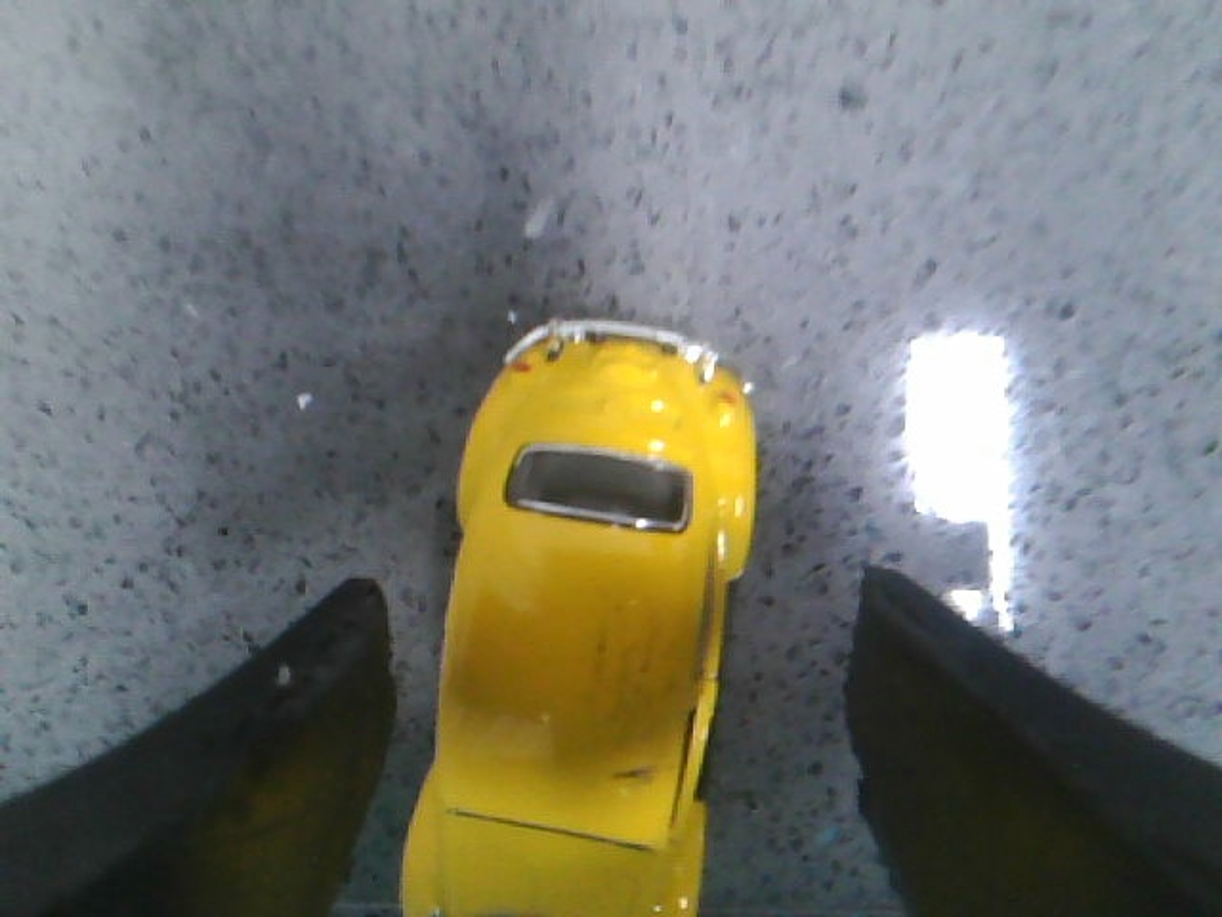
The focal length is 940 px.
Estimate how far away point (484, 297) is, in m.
0.158
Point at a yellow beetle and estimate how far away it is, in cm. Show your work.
Location: (608, 459)
Edge pixels: (450, 609), (718, 648)
Size in the image = √((718 - 450)² + (648 - 609)²) = 271 px
Actual size ≈ 3.7 cm
Distance from the camera = focal length × actual size / size in the image = 940 × 3.7 / 271 = 12.8 cm
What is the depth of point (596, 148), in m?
0.155
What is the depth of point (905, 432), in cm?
15.4
